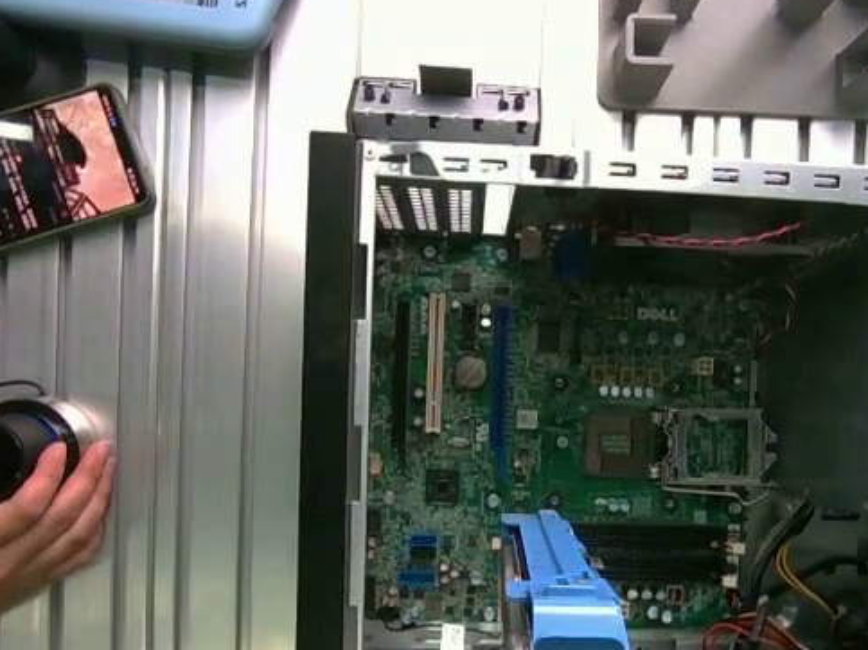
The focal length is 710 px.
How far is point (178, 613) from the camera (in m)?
0.463
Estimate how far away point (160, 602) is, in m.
0.461
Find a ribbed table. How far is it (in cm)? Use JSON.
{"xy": [209, 440], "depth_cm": 46.0}
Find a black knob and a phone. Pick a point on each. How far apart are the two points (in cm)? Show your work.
Black knob: pixel (0, 451), depth ≈ 40.5 cm
Phone: pixel (38, 169), depth ≈ 43.8 cm
Difference in the image plane ≈ 17.5 cm
Depth difference = 43.8 - 40.5 = 3.3 cm
Total distance = √(difference in the image plane² + depth difference²) = √(17.5² + 3.3²) = 17.8 cm
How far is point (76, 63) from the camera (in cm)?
44.5
